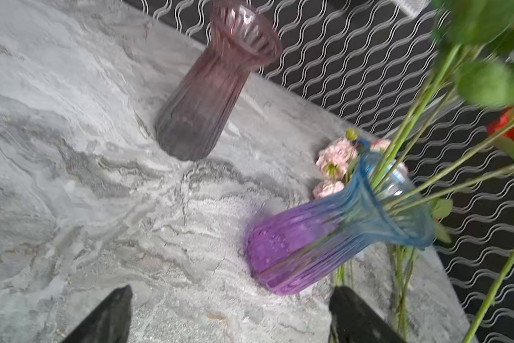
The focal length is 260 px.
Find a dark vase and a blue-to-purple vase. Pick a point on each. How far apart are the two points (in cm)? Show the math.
Dark vase: at (243, 47), depth ≈ 27.8 cm
Blue-to-purple vase: at (300, 244), depth ≈ 31.7 cm
Difference in the image plane ≈ 21.9 cm
Depth difference = 31.7 - 27.8 = 3.9 cm
Straight-line distance = √(difference in the image plane² + depth difference²) = √(21.9² + 3.9²) = 22.2 cm
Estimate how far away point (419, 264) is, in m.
0.64
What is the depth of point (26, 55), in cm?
38.2
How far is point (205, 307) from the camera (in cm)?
32.7
